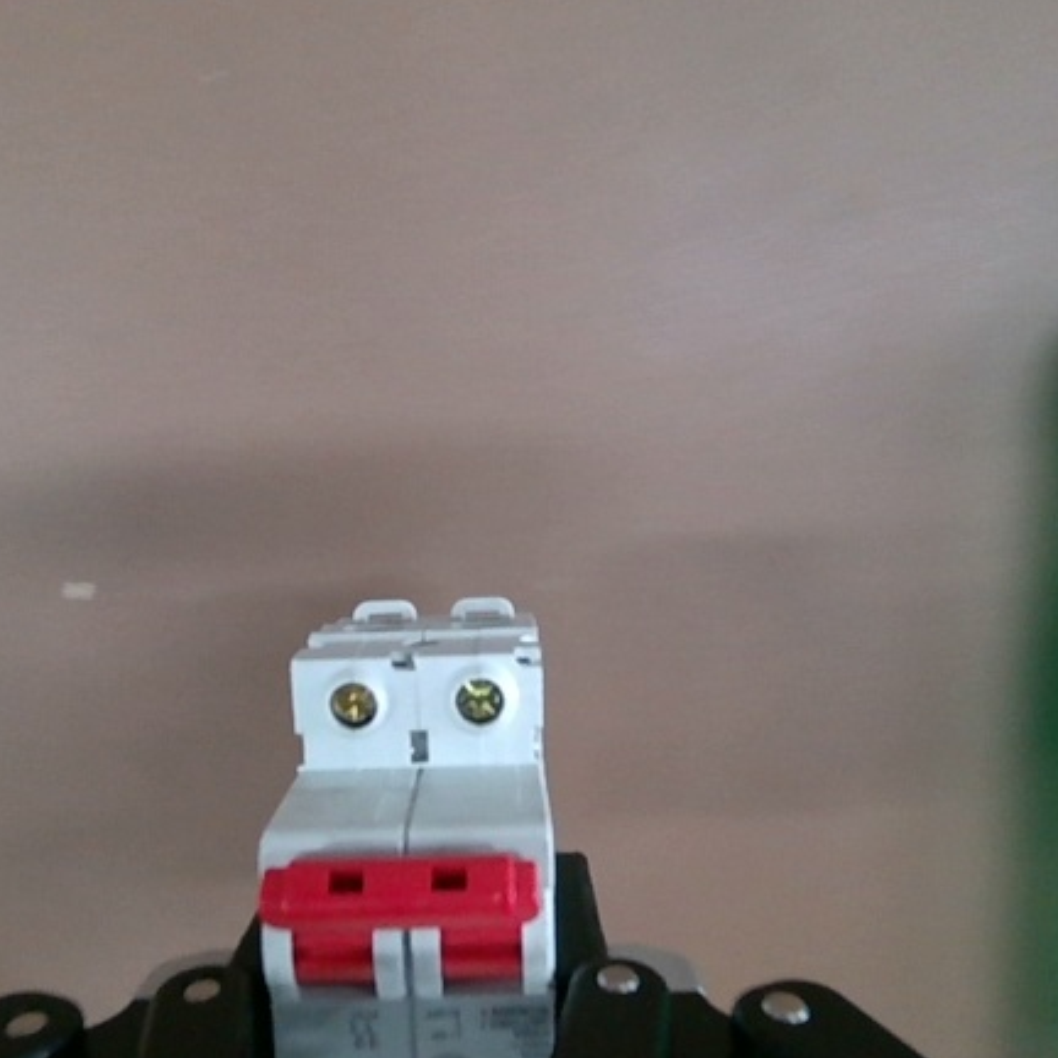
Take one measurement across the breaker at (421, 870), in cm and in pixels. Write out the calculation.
True size ≈ 3.6 cm
Edges: (259, 873), (551, 868)
Apparent size = √((551 - 259)² + (873 - 868)²) = 292 px
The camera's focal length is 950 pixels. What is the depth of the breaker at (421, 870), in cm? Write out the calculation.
Distance = focal length × true size / apparent size = 950 × 3.6 / 292 = 11.7 cm
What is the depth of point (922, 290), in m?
0.241
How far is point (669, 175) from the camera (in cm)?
23.7
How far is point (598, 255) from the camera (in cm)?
24.1
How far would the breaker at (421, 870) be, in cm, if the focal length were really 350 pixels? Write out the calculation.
Distance = focal length × true size / apparent size = 350 × 3.6 / 292 = 4.3 cm
